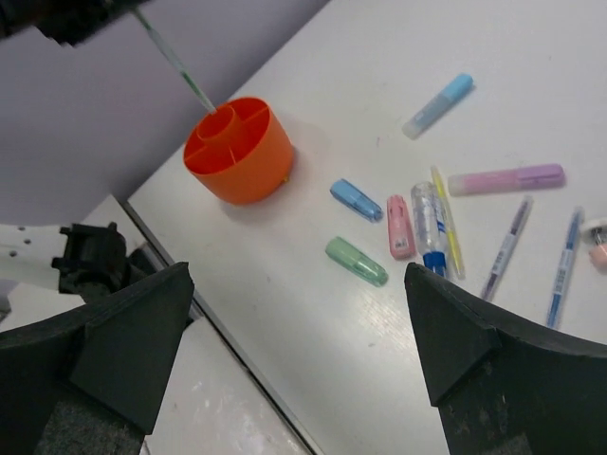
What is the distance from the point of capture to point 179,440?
0.422 meters

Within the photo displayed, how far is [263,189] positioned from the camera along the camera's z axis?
1.754ft

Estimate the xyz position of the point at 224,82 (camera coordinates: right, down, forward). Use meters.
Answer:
(-0.185, -0.299, 0.782)

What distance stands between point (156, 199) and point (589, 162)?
2.140 feet

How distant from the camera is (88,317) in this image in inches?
3.54

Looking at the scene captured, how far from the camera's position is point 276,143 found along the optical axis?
518 millimetres

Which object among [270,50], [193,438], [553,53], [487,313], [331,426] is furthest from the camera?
[270,50]

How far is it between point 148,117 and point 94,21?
437mm

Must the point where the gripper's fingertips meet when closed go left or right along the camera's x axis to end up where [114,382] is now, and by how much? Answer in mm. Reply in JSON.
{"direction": "left", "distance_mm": 44}

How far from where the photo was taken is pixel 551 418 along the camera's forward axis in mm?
60

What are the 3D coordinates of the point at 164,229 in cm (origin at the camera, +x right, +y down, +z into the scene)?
(-25.0, 0.9, 63.1)

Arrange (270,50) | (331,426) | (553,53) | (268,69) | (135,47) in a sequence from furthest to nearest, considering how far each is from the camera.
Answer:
1. (270,50)
2. (268,69)
3. (135,47)
4. (553,53)
5. (331,426)

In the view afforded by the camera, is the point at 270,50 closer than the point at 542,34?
No

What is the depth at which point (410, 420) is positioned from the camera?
343 mm

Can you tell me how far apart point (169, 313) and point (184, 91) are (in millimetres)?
712

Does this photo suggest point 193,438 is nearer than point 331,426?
No

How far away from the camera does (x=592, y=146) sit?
406 mm

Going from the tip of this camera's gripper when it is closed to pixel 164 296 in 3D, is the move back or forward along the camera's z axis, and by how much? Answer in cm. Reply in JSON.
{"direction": "back", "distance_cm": 2.6}

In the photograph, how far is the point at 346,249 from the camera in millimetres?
451

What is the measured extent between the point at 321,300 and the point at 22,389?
390mm

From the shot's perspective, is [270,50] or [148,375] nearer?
[148,375]

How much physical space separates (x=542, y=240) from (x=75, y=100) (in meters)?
0.727

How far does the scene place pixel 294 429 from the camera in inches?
15.05

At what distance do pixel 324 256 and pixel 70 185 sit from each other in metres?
0.524

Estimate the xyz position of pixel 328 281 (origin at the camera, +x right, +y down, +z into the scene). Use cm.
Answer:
(2.0, 6.8, 45.4)

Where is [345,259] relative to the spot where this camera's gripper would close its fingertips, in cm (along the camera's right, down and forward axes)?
(4.6, 2.2, 29.7)

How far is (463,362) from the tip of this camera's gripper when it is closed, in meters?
0.073
